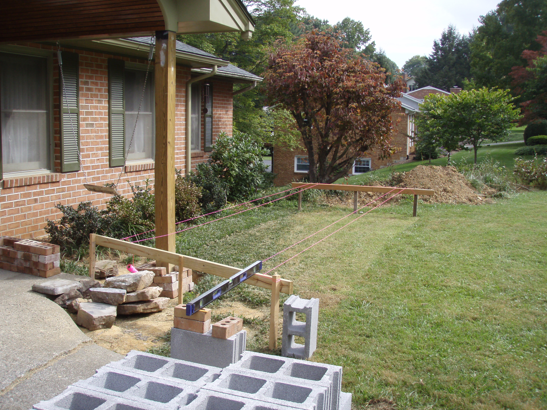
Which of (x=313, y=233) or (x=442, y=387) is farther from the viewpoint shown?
(x=313, y=233)

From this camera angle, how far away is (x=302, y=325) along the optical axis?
14.5 feet

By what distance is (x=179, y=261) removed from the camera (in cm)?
523

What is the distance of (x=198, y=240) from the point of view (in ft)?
27.4

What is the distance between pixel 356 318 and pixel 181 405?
10.1ft

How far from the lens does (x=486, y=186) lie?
48.6 ft

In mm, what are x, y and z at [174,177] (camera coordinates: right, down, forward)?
(-1264, -354, 6199)

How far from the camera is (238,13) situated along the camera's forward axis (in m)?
6.21

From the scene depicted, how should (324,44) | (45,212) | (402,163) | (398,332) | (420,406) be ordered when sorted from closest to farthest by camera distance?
(420,406) → (398,332) → (45,212) → (324,44) → (402,163)

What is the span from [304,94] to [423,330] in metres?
10.1

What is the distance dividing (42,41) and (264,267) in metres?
4.56

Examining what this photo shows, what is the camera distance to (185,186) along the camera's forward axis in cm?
991

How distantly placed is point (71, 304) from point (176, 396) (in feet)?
9.91

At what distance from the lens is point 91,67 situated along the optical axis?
28.5 ft

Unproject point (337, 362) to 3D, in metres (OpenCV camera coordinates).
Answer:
(0.56, 1.38, 4.25)

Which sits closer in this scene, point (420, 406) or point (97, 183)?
point (420, 406)

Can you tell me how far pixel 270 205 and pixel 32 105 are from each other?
616cm

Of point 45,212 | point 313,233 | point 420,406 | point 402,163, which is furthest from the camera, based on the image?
point 402,163

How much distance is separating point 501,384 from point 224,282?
2331 millimetres

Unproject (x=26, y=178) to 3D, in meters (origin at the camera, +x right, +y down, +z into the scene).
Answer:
(-3.80, -0.41, 7.48)

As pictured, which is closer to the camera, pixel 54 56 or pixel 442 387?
pixel 442 387

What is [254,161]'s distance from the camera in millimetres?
12953

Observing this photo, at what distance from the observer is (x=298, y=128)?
15.0 m
